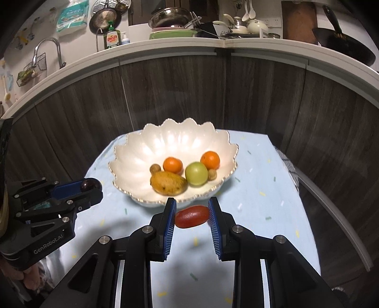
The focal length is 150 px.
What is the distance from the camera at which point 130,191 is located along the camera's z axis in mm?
264

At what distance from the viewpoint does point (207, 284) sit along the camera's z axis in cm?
16.1

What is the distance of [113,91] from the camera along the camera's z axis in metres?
0.434

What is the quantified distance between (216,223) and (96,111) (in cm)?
57.3

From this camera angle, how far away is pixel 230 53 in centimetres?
47.5

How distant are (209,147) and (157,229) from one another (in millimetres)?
321

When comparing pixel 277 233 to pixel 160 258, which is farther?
pixel 277 233

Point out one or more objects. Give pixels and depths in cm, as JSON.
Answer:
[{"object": "oblong red fruit", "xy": [192, 216], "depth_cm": 11.2}]

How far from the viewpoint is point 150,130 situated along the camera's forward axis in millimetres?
400

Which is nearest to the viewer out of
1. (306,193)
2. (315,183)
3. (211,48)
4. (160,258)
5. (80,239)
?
(160,258)

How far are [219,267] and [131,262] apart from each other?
19.2 cm

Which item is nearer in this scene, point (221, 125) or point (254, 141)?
point (254, 141)

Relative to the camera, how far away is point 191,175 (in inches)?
11.22

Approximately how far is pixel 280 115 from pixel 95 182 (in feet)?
1.661

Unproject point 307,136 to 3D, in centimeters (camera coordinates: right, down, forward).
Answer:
(33.8, -7.8, 32.2)

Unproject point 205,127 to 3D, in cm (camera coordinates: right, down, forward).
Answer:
(3.9, -9.9, 39.0)

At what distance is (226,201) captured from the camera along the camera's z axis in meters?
0.278

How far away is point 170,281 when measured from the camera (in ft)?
0.547
